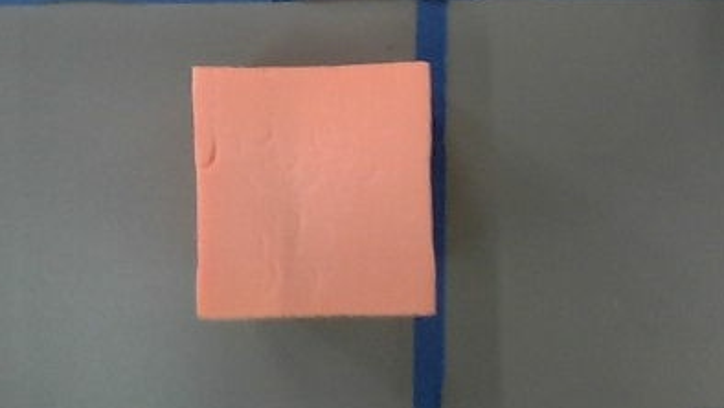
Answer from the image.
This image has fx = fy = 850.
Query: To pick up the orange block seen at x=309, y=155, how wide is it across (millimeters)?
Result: Roughly 59 millimeters
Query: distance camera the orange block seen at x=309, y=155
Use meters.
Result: Roughly 0.217 meters
